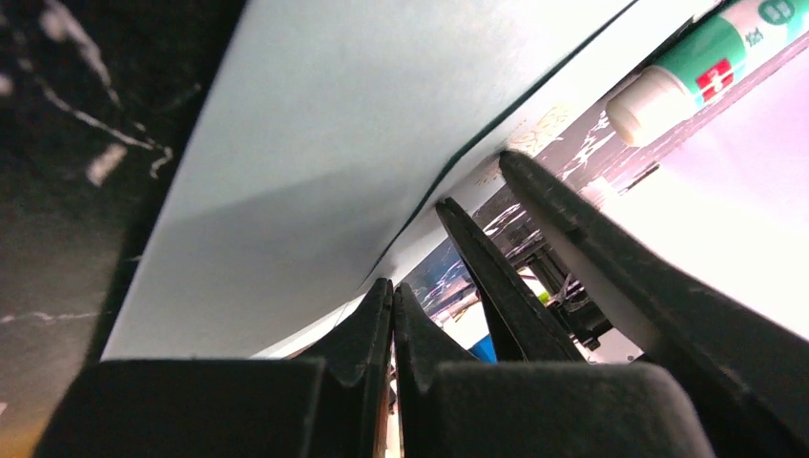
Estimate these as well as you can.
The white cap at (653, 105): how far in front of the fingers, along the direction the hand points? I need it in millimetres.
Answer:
about 26 millimetres
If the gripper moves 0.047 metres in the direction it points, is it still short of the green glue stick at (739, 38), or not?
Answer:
no
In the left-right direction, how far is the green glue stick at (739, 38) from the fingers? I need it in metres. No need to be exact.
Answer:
0.10 metres right
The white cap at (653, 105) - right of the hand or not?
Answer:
yes
